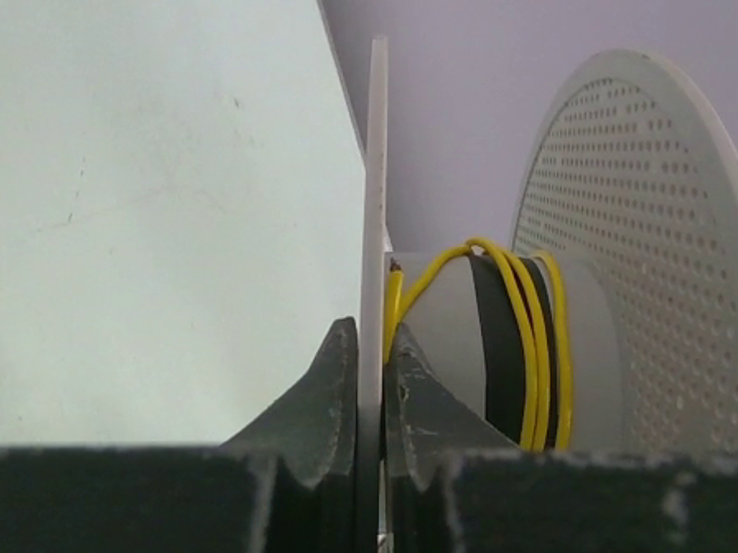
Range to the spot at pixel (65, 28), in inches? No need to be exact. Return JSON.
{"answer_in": 19}
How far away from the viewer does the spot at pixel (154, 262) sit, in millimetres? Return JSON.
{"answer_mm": 507}
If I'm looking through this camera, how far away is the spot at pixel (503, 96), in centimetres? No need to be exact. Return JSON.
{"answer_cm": 72}
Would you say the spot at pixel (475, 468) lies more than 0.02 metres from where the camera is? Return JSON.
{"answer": true}
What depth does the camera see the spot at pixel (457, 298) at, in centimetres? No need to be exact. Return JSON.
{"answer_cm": 16}
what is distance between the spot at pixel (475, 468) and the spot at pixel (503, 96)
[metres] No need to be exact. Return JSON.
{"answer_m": 0.73}
